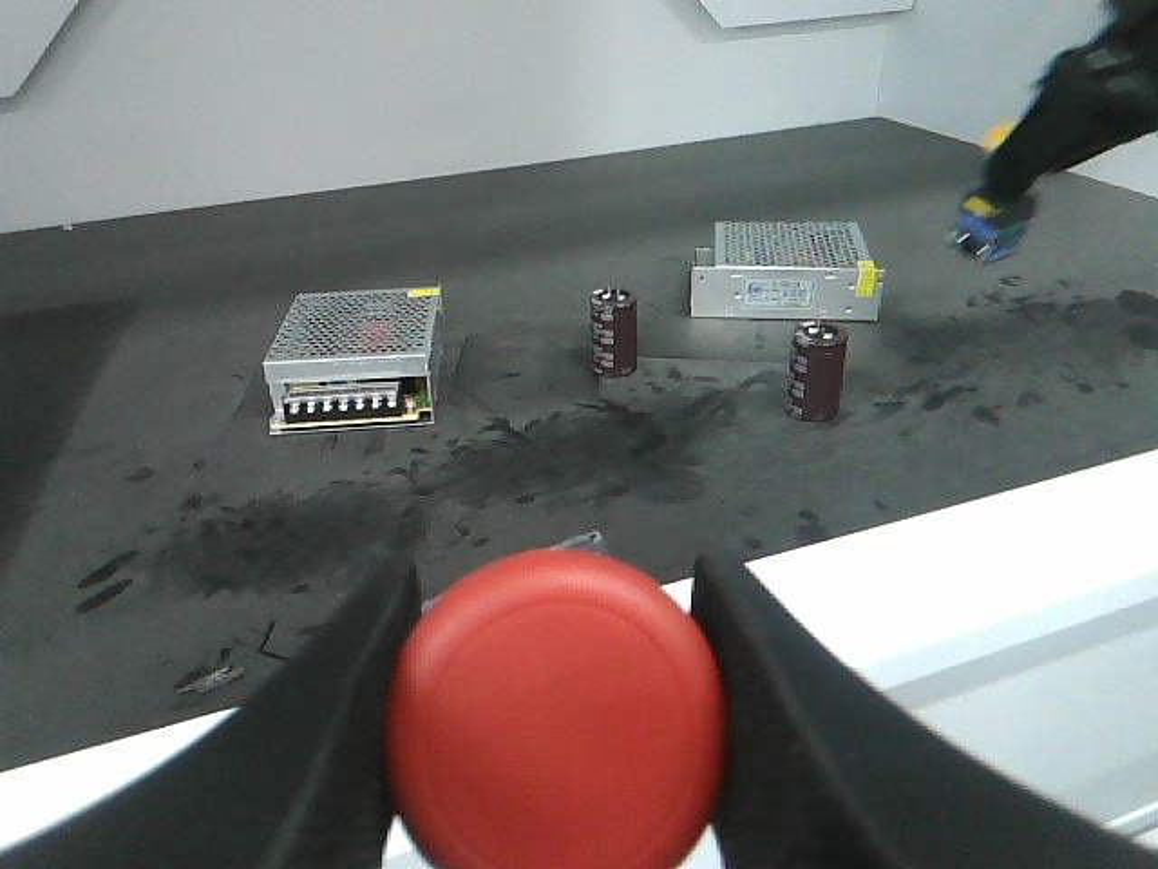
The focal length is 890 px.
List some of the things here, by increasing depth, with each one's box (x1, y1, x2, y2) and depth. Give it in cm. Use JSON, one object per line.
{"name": "dark brown cylindrical capacitor", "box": [787, 320, 849, 422], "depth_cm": 49.4}
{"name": "silver metal power supply", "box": [264, 286, 441, 434], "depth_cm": 52.2}
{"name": "dark brown cylindrical capacitor", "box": [590, 288, 637, 377], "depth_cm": 55.0}
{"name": "silver metal power supply", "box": [691, 221, 885, 320], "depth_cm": 62.2}

